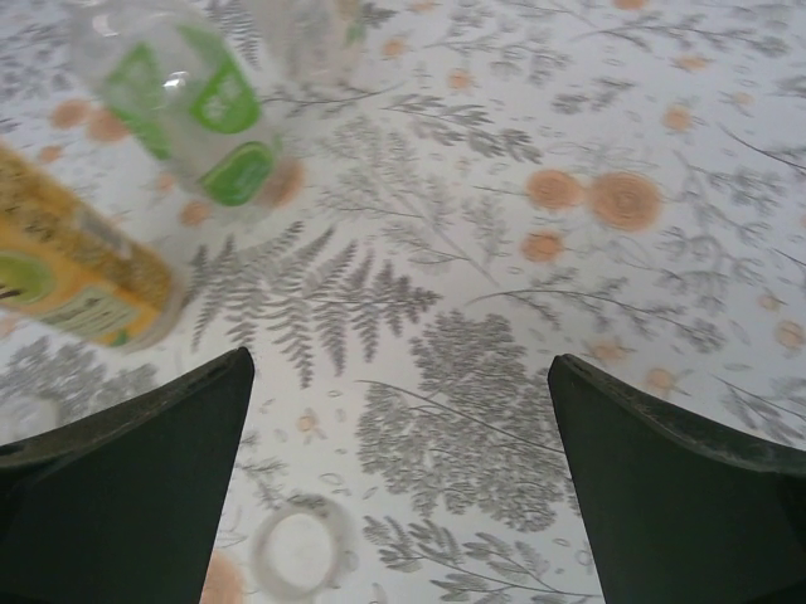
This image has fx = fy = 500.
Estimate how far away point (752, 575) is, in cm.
6.6
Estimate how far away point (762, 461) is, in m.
0.070
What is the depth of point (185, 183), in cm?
28.1
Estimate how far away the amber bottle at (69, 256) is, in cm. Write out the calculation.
Actual span ≈ 5.4 cm
Edges: (28, 315), (99, 215)
Span in the image = √((99 - 28)² + (315 - 215)²) = 123 px
Distance = focal length · actual span / span in the image = 500 · 5.4 / 123 = 22.0 cm
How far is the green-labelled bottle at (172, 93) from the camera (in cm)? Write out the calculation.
Actual span ≈ 6.3 cm
Edges: (132, 132), (226, 43)
Span in the image = √((226 - 132)² + (132 - 43)²) = 129 px
Distance = focal length · actual span / span in the image = 500 · 6.3 / 129 = 24.4 cm
